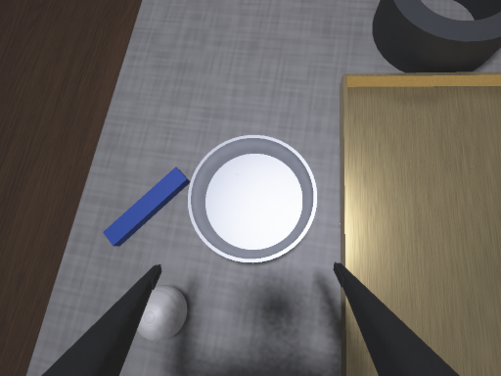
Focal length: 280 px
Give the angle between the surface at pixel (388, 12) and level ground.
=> about 90 degrees
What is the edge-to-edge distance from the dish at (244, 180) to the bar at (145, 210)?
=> about 1.0 centimeters
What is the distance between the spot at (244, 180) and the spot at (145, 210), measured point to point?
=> about 9.2 centimeters
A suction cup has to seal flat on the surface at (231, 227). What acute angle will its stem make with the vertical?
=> about 0 degrees
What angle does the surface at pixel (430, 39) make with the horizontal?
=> about 89 degrees
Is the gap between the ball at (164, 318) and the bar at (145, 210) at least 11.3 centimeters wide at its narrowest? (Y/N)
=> N
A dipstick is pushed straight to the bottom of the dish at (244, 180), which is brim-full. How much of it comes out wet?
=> about 1.8 centimeters
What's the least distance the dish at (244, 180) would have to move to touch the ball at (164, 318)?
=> about 4.2 centimeters
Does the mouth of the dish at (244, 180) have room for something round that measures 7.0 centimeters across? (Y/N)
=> Y
